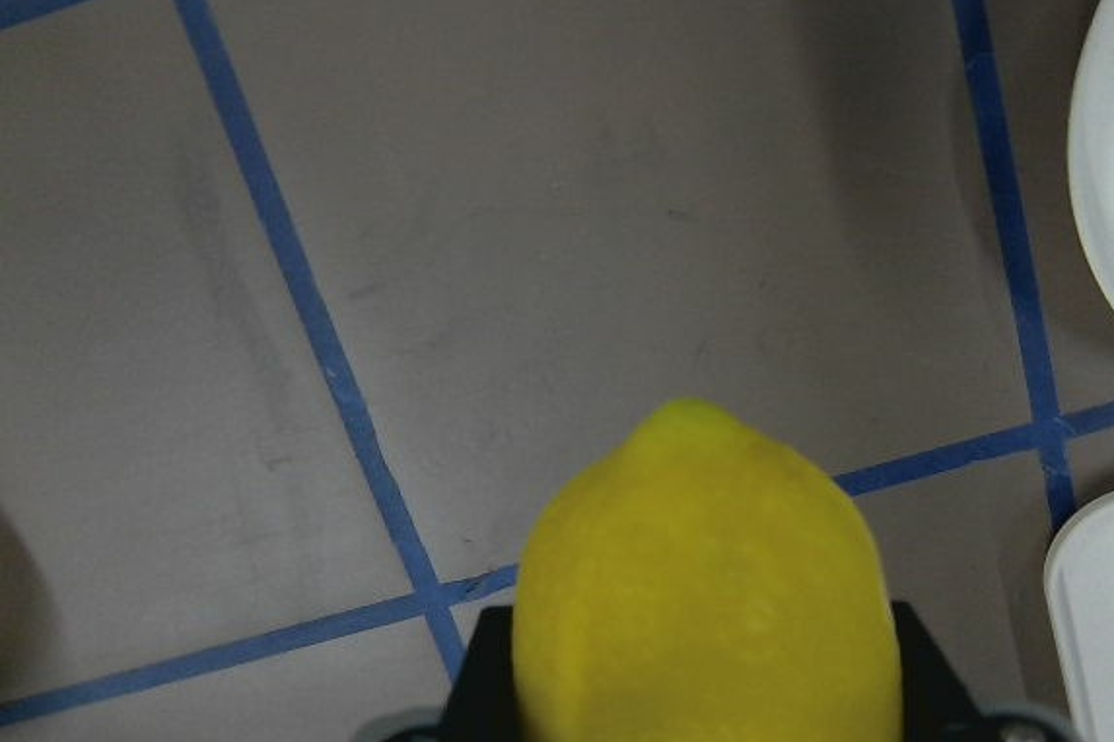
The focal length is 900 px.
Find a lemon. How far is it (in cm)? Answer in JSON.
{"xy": [706, 645], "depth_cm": 11.8}
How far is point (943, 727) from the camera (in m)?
0.116
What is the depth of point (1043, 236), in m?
0.307
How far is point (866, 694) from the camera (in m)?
0.122
